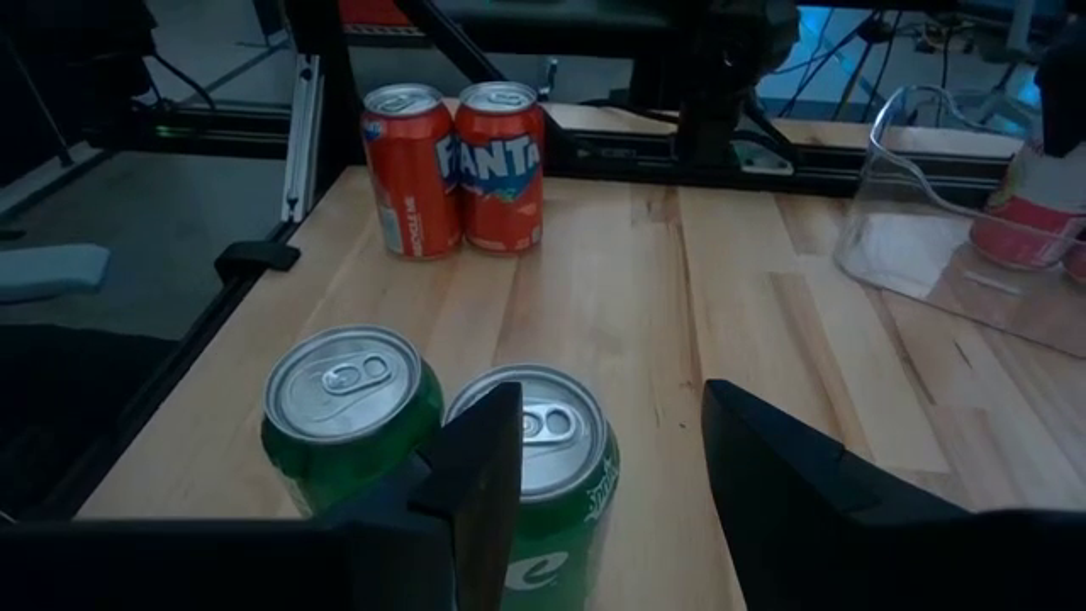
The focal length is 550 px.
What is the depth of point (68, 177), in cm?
215.7
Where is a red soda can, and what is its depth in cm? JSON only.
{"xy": [1024, 238], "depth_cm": 40.0}
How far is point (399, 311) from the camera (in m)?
0.407
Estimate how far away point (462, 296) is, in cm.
42.1
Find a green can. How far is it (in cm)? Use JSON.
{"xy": [352, 392], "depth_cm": 19.3}
